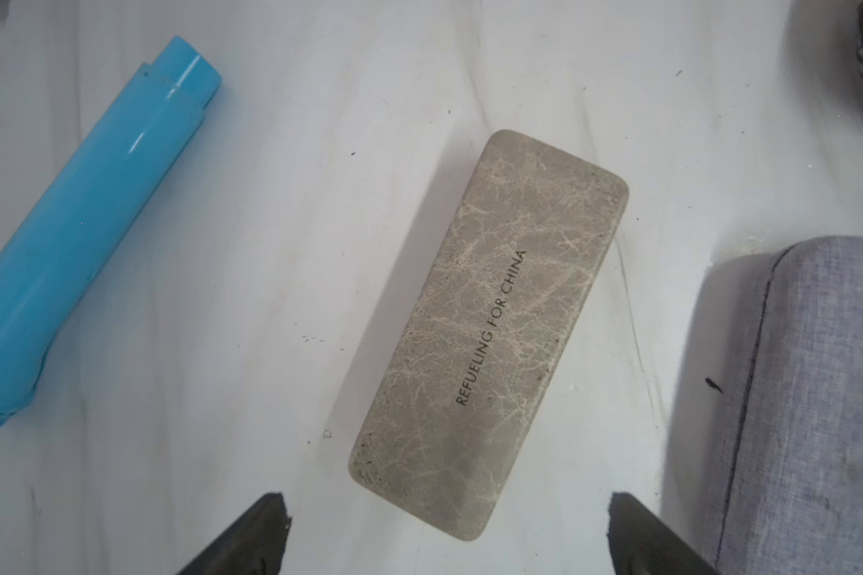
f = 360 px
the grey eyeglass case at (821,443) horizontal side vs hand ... Right.
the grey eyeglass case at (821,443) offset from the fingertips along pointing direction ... 3.8 centimeters.
